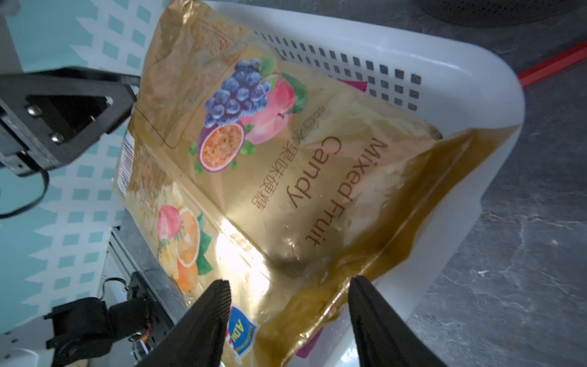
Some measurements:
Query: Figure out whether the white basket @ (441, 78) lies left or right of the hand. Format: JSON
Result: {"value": "right"}
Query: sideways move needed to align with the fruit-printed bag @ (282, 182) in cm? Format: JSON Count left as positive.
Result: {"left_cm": 0.4}
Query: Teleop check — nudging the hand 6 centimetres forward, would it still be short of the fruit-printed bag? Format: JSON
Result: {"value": false}
